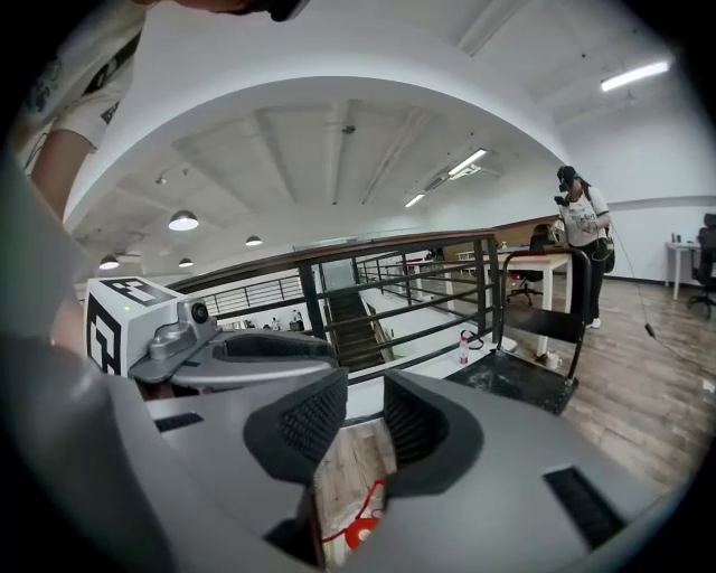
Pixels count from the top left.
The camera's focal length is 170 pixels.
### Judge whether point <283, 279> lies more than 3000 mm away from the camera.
yep

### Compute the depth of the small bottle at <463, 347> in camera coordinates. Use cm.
Depth: 98.2 cm.

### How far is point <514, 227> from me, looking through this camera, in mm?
Estimated at 3521 mm.

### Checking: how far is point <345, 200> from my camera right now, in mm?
It's 6329 mm away.

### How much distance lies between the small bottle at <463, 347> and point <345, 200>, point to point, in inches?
Roughly 265.3 in.

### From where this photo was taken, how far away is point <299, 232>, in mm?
It's 6309 mm away.

